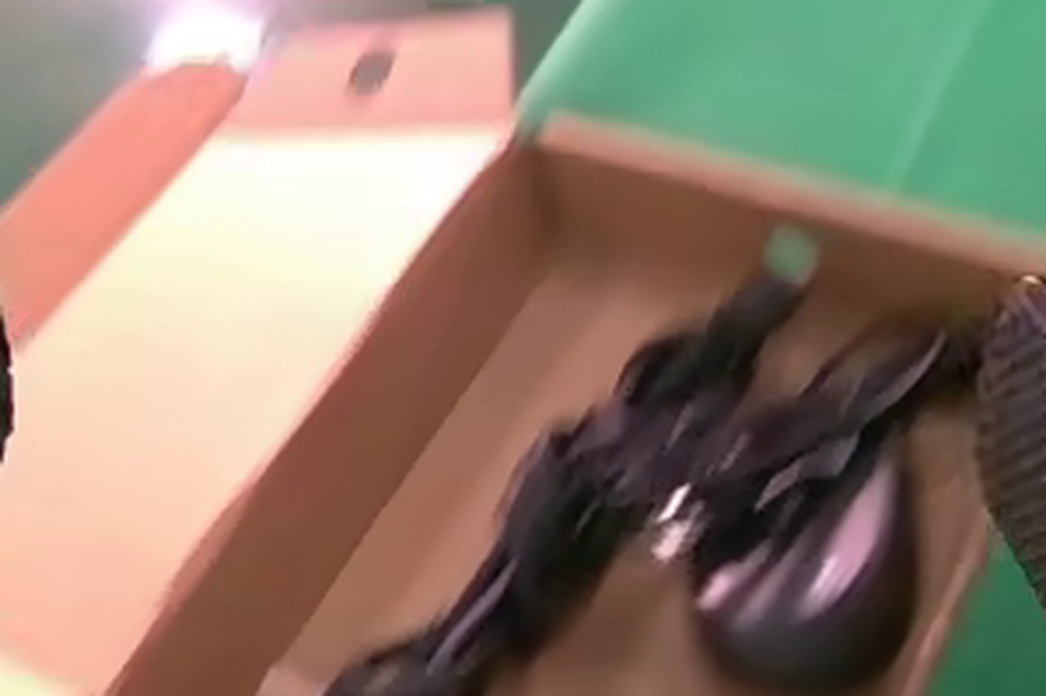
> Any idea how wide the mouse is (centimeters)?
4.1 centimeters
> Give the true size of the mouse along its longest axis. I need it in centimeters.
6.2 centimeters
